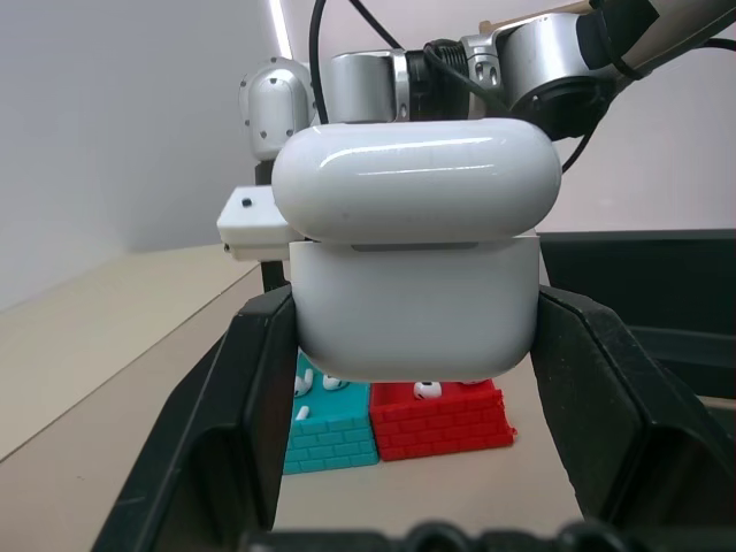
Would you say the case @ column 416, row 247 lies more than 200 millimetres from where the camera is?
(a) Yes
(b) No
Answer: b
Looking at this photo, is the point at column 645, row 40 or the point at column 431, row 102 farther from where the picture was taken?
(a) the point at column 431, row 102
(b) the point at column 645, row 40
Answer: a
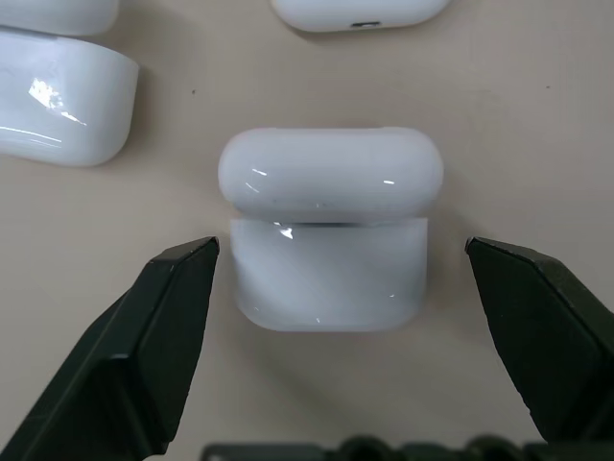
Would you say the point at column 129, row 97 lies more than 40 millimetres from where the camera is?
(a) Yes
(b) No
Answer: a
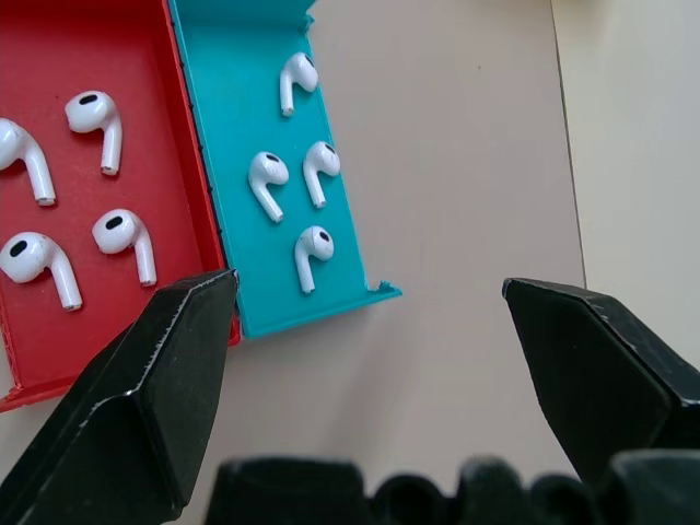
Would you say the point at column 57, row 255 lies more than 230 millimetres from where the camera is?
(a) No
(b) Yes
Answer: a
